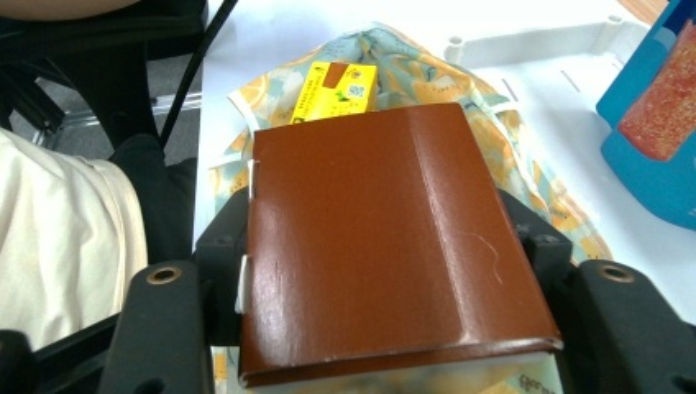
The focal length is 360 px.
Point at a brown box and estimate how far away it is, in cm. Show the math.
Location: (386, 247)
Edges: (248, 256), (512, 226)
Apparent size = √((512 − 248)² + (256 − 226)²) = 266 px
Real size ≈ 5.8 cm
Distance from the camera = focal length × real size ÷ apparent size = 360 × 5.8 ÷ 266 = 7.8 cm
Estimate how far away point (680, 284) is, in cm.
23.8
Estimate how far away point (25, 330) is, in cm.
20.9
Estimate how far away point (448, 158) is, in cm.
9.0
